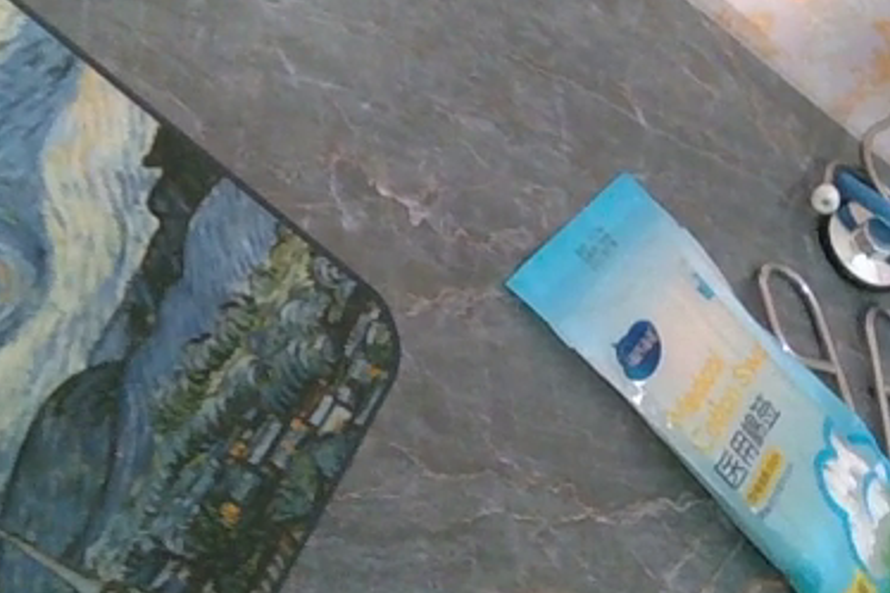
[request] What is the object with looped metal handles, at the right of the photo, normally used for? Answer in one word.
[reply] Cutting
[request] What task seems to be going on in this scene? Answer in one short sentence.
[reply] Medical supplies seem to be being handled or sorted on a table.
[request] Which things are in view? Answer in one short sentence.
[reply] A mat with a swirling painted landscape, a light-blue packet, a metal tool with looped handles and part of a stethoscope are on a grey marbled surface.
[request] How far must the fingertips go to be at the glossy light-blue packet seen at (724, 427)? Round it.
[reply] The fingertips are 24 cm from the glossy light-blue packet seen at (724, 427).
